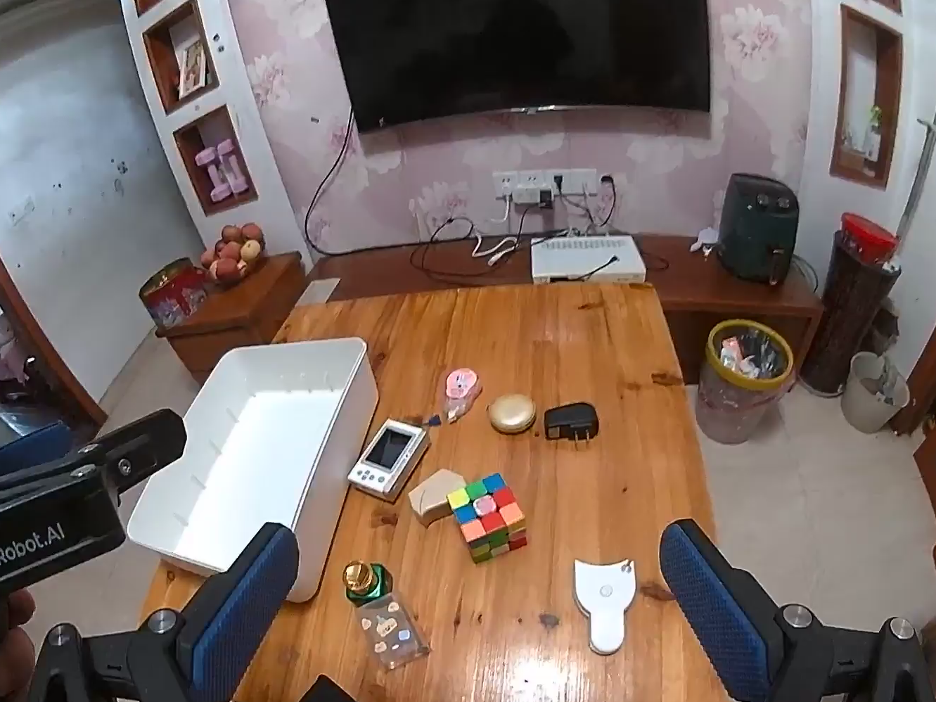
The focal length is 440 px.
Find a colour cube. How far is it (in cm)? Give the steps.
Pixel: (487, 513)
Opposite edges: (461, 530), (517, 505)
Span in the image = sqrt((517 - 461)**2 + (530 - 505)**2) = 61 px
True span ~ 5.5 cm
Depth = focal length * true span / span in the image = 440 * 5.5 / 61 = 39.7 cm
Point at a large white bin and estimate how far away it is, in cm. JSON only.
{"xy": [276, 424], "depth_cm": 57.2}
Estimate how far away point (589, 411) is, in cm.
48.1
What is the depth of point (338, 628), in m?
0.37
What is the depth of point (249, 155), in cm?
119.5
